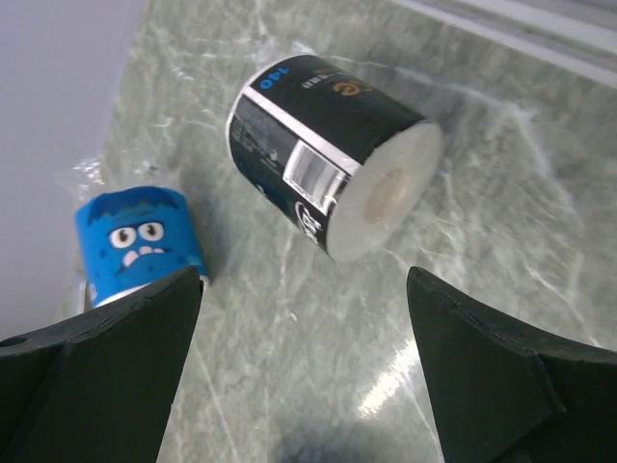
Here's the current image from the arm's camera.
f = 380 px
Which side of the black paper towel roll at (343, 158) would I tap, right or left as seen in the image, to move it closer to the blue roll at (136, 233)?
right
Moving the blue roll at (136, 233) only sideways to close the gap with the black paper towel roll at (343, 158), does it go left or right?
right
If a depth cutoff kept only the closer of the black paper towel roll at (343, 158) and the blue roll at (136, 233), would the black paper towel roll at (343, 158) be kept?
yes
